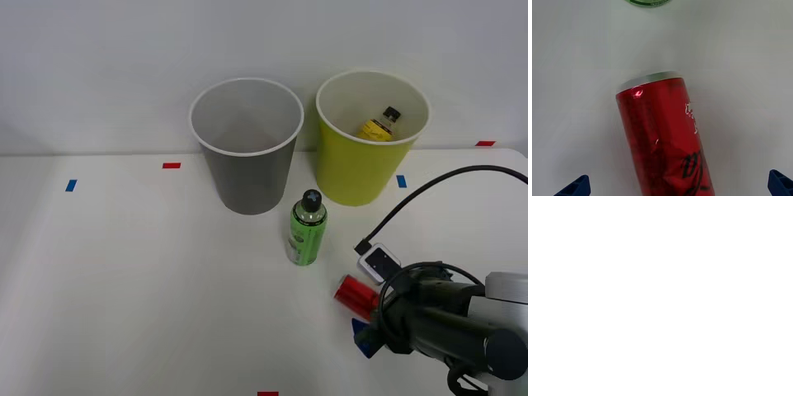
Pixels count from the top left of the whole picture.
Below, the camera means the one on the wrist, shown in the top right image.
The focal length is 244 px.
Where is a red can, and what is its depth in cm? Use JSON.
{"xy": [667, 150], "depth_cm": 16.0}
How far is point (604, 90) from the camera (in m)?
0.204
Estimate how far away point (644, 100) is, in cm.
16.0
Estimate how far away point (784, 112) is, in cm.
23.6
